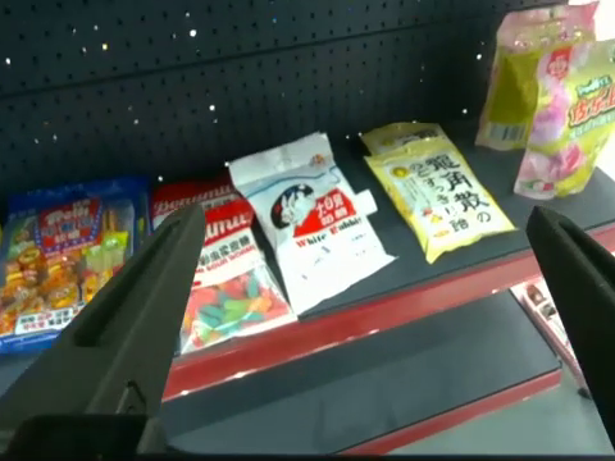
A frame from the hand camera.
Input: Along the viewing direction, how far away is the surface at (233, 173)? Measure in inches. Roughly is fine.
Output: approx. 21 in
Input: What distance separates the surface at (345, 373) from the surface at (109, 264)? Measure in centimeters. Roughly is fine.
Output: approx. 49 cm
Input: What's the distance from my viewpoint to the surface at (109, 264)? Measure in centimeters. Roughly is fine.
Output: approx. 50 cm
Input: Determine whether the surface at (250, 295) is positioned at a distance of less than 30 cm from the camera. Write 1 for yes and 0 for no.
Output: 0
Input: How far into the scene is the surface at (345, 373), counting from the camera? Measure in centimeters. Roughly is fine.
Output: approx. 80 cm
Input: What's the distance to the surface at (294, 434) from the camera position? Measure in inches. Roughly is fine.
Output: approx. 29 in
